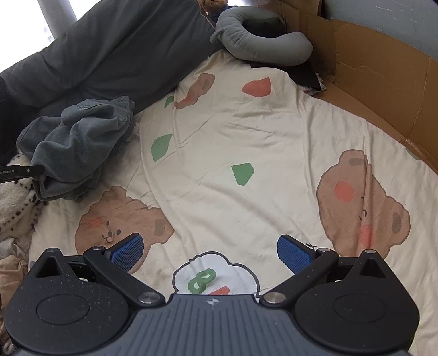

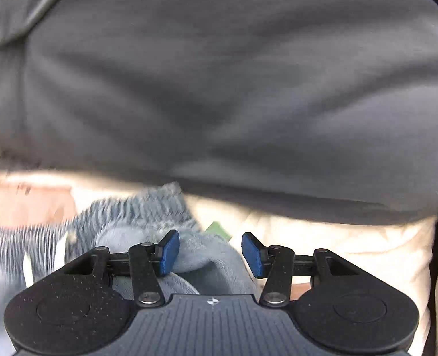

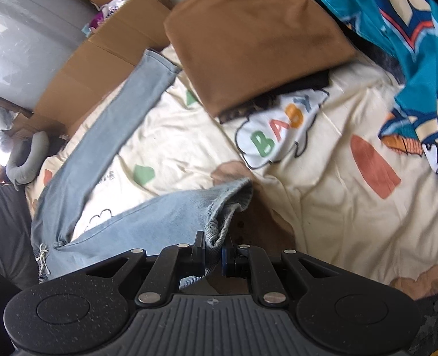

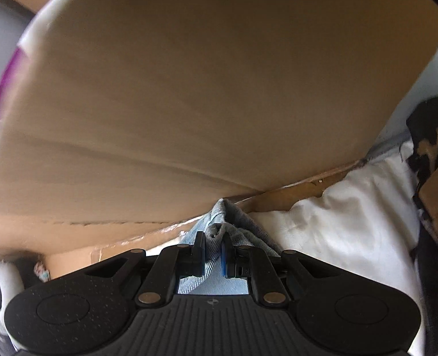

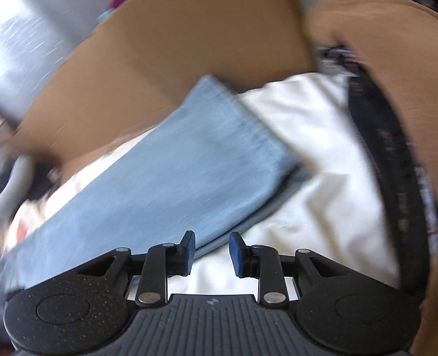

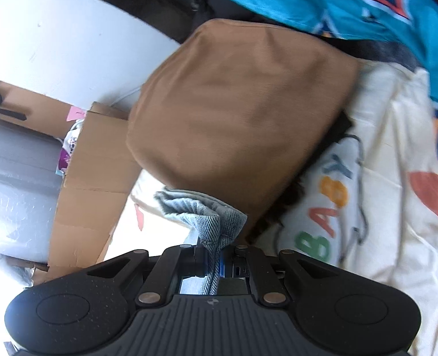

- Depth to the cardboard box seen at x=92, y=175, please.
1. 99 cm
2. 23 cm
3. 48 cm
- 3.
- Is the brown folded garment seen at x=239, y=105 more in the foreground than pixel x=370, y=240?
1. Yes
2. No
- 2.
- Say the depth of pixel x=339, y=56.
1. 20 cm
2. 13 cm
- 1.
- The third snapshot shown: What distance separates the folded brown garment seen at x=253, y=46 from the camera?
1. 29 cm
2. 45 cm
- 1.
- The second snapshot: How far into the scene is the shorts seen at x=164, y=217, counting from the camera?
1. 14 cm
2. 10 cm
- 1.
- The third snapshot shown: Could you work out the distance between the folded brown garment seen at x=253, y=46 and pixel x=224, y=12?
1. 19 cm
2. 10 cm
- 2.
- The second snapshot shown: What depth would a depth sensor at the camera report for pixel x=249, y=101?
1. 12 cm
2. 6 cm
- 1.
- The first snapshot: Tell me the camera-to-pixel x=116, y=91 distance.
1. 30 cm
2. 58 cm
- 2.
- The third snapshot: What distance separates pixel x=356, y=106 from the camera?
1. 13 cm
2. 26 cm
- 2.
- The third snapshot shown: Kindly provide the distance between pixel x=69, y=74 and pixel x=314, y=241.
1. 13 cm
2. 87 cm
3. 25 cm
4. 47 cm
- 2.
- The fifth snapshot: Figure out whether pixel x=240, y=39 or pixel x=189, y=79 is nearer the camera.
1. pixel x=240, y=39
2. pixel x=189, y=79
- 1.
